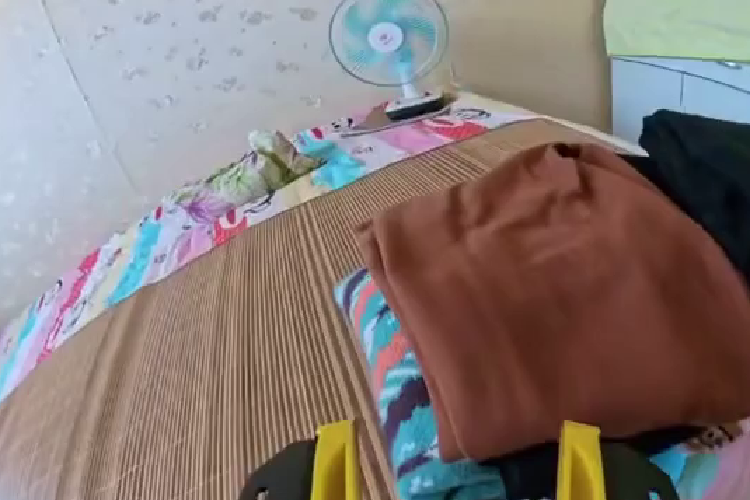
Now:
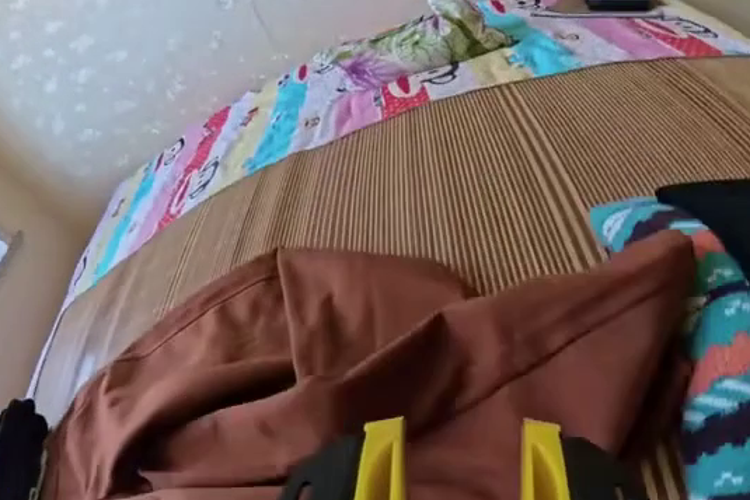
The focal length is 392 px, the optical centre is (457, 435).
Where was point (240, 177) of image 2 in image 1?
[101, 311]
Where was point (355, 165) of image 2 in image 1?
[186, 292]
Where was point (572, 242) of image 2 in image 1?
[326, 320]
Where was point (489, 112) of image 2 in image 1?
[287, 229]
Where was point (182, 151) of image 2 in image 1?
[60, 292]
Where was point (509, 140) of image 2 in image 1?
[295, 249]
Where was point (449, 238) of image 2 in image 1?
[238, 335]
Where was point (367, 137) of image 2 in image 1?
[197, 267]
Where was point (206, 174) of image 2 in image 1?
[76, 311]
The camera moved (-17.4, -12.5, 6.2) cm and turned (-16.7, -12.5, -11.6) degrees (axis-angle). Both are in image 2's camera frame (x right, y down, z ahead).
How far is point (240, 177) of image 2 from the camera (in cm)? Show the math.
Same point in image 1: (101, 311)
Lens distortion: too large to triangulate
Depth by eye ≈ 82.3 cm
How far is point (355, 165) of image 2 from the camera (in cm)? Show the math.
Same point in image 1: (186, 292)
Lens distortion: too large to triangulate
Depth by eye ≈ 67.0 cm
